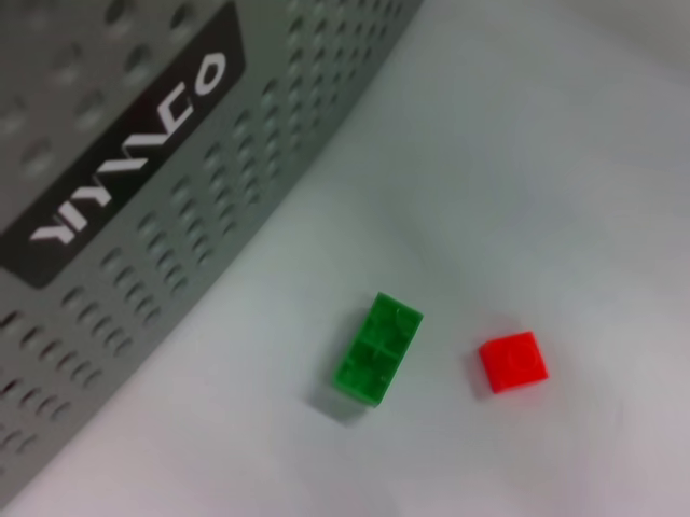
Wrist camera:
I'd like the real length of the green block @ 364,374, please. Use cm. Roughly is fine. Answer in a sentence.
The estimate for the length of the green block @ 364,374 is 3 cm.
distance from the small black label @ 94,189 to the red block @ 513,363 (cm)? Roughly is fine. Answer in a sentence.
The straight-line distance between the small black label @ 94,189 and the red block @ 513,363 is 14 cm.
Say which is nearer to the lens: the small black label @ 94,189 or the green block @ 364,374. Answer in a sentence.
Comparing how far the small black label @ 94,189 and the green block @ 364,374 are from the camera, the nearer is the small black label.
